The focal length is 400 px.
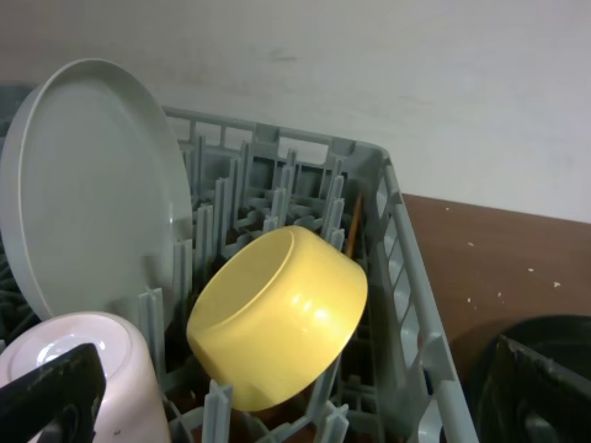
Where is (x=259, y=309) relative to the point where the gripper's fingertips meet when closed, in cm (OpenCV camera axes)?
(-1.9, 1.1, 11.1)

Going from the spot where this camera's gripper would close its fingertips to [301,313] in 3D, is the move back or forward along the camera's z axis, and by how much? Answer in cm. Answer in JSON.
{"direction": "forward", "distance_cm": 11.1}

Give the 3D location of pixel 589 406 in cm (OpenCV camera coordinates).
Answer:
(4.8, 3.0, 6.4)

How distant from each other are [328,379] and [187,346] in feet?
0.37

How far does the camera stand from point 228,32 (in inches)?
21.35

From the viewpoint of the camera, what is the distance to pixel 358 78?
1.840ft

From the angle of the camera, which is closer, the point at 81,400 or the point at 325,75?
the point at 81,400

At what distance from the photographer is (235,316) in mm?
210

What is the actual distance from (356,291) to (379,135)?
41.7 cm

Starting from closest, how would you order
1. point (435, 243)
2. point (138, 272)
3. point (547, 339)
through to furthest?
point (138, 272)
point (547, 339)
point (435, 243)

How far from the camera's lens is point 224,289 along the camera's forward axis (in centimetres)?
24.1

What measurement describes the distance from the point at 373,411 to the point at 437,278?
217 mm

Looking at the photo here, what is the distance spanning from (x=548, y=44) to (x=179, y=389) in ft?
1.98

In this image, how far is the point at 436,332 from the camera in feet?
0.71

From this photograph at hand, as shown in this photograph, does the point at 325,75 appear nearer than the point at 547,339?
No

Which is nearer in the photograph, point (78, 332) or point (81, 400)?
point (81, 400)

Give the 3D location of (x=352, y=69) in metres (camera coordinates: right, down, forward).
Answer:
(0.080, -0.212, 0.556)

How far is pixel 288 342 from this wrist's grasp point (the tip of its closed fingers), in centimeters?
11.2

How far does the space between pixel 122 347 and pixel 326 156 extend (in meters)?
0.38

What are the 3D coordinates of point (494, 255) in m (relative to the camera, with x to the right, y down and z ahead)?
(0.256, 0.044, 0.510)

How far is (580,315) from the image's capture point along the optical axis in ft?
1.40

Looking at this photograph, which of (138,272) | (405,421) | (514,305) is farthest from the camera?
(514,305)

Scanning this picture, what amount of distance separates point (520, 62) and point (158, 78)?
50.7 cm

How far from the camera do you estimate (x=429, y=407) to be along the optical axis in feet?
0.64

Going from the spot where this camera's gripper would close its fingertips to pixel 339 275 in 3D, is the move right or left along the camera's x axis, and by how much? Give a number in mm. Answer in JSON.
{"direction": "right", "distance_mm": 25}

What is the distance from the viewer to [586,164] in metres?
0.60

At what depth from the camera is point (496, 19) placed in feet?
1.69
